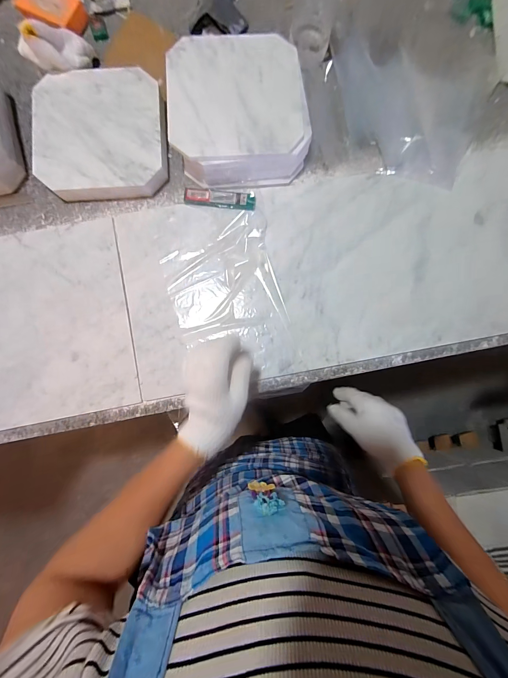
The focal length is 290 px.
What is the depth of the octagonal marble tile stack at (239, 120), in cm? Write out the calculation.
Edges: (239, 35), (239, 187)
True span ≈ 24.4 cm
Apparent span = 187 − 35 = 152 px
Depth = focal length × true span ÷ apparent span = 290 × 24.4 ÷ 152 = 46.6 cm
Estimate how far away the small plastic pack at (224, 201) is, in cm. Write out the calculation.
Edges: (183, 196), (256, 201)
True span ≈ 11.7 cm
Apparent span = √((256 − 183)² + (201 − 196)²) = 73 px
Depth = focal length × true span ÷ apparent span = 290 × 11.7 ÷ 73 = 46.5 cm
